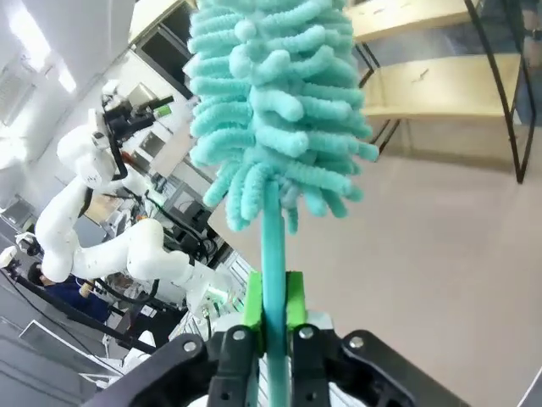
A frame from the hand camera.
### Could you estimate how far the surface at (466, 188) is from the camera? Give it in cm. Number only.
52.5

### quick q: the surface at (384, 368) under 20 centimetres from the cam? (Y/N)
Y.

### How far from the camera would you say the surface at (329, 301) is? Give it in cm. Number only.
60.9

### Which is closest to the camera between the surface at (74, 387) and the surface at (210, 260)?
surface at (210, 260)

